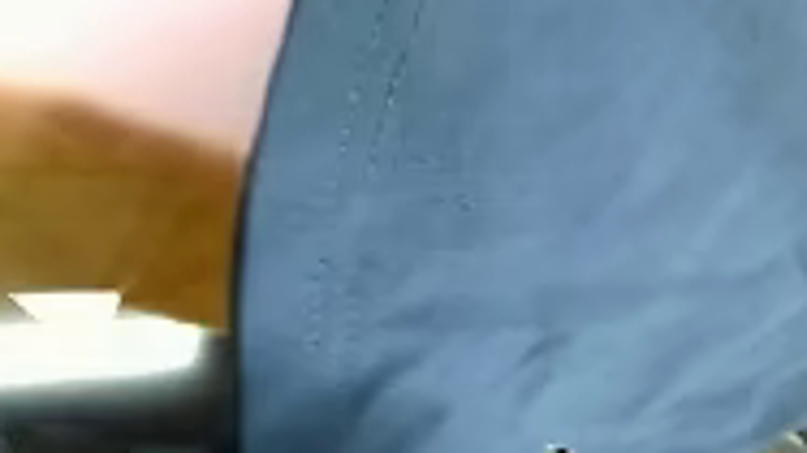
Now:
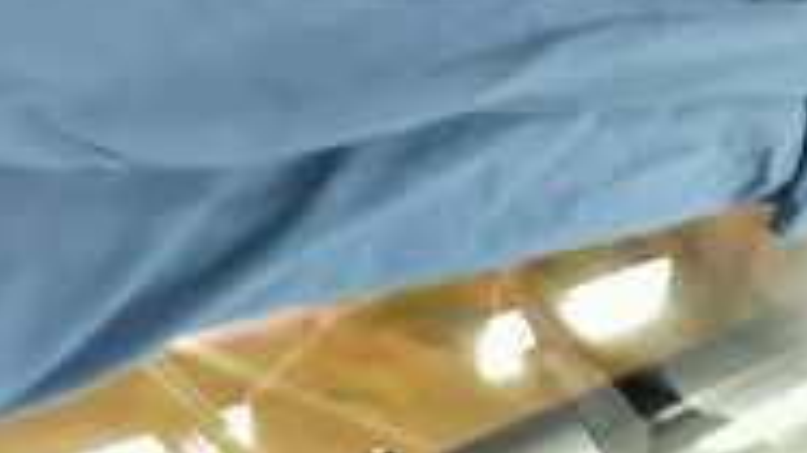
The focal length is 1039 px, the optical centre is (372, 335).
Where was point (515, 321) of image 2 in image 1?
out of view
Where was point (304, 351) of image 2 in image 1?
out of view
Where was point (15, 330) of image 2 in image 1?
out of view
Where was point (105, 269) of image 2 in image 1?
out of view
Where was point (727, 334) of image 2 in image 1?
out of view
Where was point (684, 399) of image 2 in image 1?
out of view
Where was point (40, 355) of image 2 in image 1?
out of view
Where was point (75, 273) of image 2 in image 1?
out of view
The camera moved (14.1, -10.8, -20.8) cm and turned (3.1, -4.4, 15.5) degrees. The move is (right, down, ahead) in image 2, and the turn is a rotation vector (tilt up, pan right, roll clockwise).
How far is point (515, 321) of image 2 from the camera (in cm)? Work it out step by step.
Match in image 1: out of view, so can't triangulate
Depth ≈ 52.1 cm
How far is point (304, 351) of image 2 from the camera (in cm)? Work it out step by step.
Match in image 1: out of view, so can't triangulate
Depth ≈ 43.4 cm
